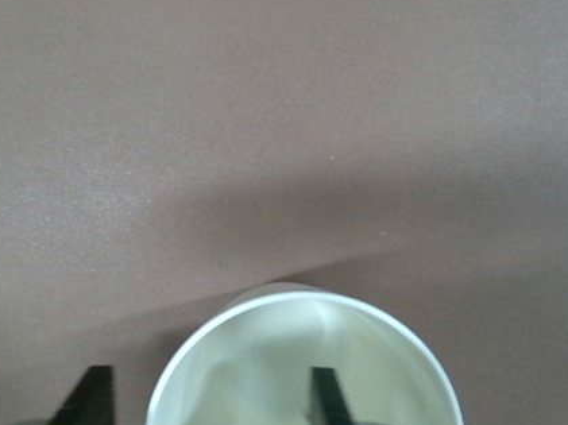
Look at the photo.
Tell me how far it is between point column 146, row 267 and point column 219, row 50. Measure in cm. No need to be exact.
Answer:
9 cm
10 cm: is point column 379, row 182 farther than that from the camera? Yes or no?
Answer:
yes
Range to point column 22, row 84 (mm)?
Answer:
199 mm
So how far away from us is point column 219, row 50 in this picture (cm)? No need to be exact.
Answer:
20 cm
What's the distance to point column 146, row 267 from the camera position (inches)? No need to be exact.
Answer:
8 in
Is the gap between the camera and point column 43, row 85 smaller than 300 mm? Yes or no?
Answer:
yes
